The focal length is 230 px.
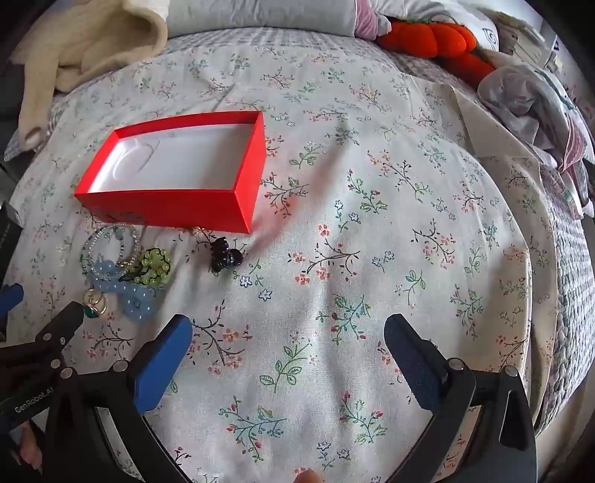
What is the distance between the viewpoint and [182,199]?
14.6 cm

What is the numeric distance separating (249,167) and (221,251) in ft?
0.22

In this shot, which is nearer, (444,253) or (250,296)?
(250,296)

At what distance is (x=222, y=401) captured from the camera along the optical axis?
12.9 cm

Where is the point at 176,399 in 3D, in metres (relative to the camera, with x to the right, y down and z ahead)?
(-0.081, 0.105, 0.122)

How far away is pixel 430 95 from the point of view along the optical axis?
0.31m

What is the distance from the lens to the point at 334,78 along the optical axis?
1.038 ft

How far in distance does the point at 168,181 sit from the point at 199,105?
0.632ft

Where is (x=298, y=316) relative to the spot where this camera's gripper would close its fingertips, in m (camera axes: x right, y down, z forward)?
(0.004, 0.012, 0.035)

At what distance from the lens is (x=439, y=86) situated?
0.984ft

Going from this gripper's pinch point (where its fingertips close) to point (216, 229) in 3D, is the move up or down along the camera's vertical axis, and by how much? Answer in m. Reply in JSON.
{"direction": "up", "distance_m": 0.055}

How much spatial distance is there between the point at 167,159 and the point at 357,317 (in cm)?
21.8

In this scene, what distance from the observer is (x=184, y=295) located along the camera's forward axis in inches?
6.48

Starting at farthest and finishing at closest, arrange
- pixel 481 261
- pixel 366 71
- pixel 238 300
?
1. pixel 366 71
2. pixel 481 261
3. pixel 238 300

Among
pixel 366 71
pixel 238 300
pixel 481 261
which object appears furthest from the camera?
pixel 366 71

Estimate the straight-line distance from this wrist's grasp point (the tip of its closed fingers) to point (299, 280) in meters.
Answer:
0.05

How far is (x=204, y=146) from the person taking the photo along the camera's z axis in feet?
0.59

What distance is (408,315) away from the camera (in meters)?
0.17

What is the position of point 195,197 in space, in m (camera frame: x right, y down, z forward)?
(-0.065, -0.037, 0.143)

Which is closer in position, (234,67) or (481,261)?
(481,261)

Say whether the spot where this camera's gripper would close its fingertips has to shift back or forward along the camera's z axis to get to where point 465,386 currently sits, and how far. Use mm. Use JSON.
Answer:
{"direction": "back", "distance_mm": 81}

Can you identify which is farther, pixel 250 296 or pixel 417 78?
pixel 417 78

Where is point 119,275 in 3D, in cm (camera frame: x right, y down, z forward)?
(-16.0, 2.3, 16.9)

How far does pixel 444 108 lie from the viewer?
30.2 cm

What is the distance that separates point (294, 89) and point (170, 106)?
21.5 centimetres

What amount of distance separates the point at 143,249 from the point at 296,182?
161mm

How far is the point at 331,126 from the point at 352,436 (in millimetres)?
319
